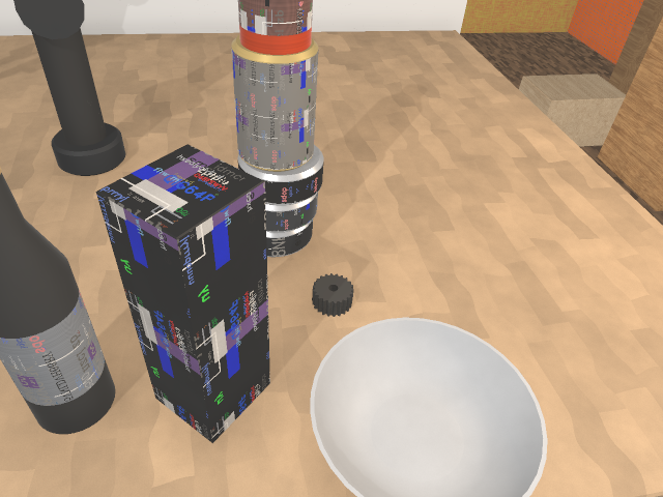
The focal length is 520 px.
the bowl at (426,414) depth: 0.420 m.
the can at (275,107) observed depth: 0.440 m.
distance camera to the box at (195,282): 0.286 m.
